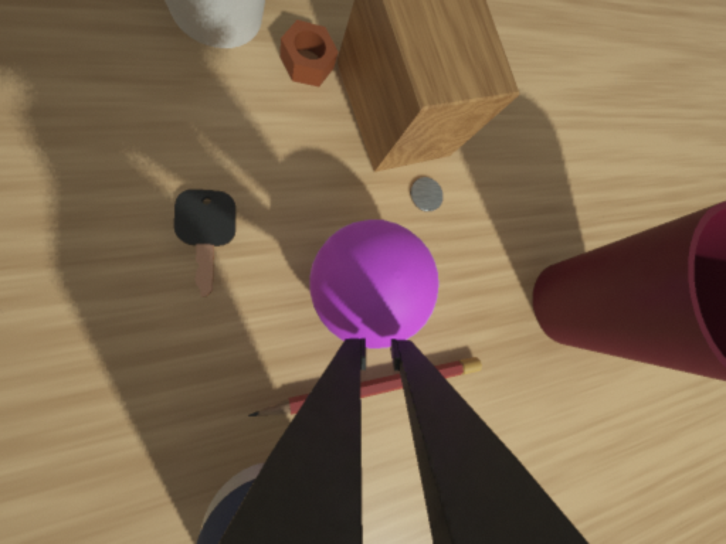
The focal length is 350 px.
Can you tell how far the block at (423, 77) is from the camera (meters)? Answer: 0.138m.
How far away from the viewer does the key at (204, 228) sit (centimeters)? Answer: 16.1cm.
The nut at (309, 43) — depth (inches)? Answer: 7.4in.
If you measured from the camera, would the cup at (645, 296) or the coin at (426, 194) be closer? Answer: The cup.
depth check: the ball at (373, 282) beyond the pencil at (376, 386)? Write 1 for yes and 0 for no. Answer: 0
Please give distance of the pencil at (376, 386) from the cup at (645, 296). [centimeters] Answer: 12.1cm.
